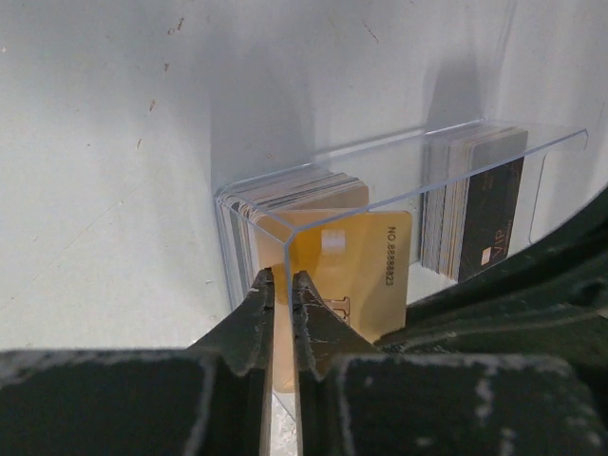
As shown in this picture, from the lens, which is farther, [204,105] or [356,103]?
[356,103]

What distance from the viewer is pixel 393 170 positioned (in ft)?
0.775

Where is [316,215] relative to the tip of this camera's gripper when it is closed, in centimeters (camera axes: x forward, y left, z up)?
(0.4, -1.1, 2.4)

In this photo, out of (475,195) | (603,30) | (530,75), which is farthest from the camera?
(603,30)

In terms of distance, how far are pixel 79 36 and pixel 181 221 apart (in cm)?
7.7

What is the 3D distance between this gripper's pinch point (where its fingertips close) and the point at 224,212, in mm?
45

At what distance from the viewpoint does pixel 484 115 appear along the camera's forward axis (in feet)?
0.882

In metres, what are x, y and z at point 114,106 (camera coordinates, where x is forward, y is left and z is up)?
(0.144, 0.068, 0.044)

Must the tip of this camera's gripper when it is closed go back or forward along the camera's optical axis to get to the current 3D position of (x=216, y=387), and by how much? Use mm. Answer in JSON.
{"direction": "back", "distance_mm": 112}

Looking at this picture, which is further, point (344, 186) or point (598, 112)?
point (598, 112)

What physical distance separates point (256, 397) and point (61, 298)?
5.44 inches

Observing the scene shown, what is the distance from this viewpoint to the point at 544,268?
0.140m

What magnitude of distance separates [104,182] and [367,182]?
0.440ft

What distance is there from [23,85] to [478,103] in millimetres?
243

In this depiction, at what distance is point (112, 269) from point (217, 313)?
5.6 cm

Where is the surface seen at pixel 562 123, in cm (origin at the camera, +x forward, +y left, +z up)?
(33.0, -20.6, 8.4)

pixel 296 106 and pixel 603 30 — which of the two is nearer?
pixel 296 106

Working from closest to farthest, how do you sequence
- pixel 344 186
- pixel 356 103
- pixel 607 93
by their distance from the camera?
1. pixel 344 186
2. pixel 356 103
3. pixel 607 93

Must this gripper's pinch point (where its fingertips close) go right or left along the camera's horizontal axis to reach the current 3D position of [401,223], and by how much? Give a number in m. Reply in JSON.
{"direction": "right", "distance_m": 0.044}

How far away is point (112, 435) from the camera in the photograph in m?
0.030

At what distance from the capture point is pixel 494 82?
26.3 cm

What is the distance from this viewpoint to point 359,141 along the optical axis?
215mm

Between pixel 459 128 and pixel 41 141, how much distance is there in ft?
0.723

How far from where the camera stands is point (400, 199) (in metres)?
0.239

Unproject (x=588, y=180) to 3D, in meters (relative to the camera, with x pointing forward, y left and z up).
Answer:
(0.392, -0.269, 0.045)

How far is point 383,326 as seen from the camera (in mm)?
164

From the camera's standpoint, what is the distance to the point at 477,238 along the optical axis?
0.825 feet
